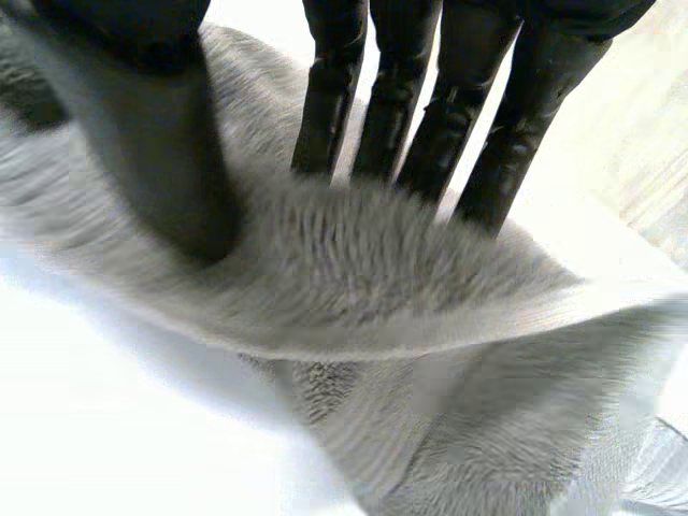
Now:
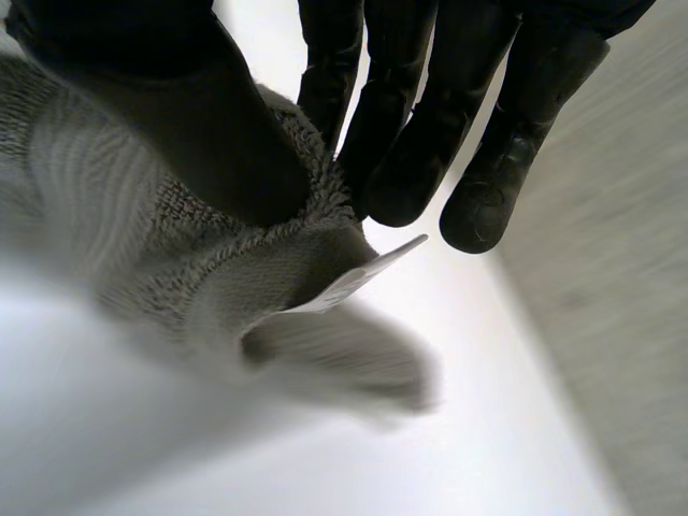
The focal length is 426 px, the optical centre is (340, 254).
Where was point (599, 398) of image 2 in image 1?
out of view
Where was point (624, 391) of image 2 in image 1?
out of view
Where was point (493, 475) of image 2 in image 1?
out of view
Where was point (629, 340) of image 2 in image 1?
out of view
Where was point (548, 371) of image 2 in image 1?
out of view
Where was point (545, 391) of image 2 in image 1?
out of view
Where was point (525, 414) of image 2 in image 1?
out of view
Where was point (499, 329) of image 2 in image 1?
out of view
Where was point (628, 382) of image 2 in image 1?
out of view
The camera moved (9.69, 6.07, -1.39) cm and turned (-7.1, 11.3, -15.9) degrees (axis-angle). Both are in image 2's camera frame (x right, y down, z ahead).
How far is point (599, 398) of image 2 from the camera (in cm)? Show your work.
In image 1: out of view, so can't triangulate
Depth ≈ 52.6 cm
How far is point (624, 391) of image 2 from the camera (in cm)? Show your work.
In image 1: out of view, so can't triangulate
Depth ≈ 50.9 cm
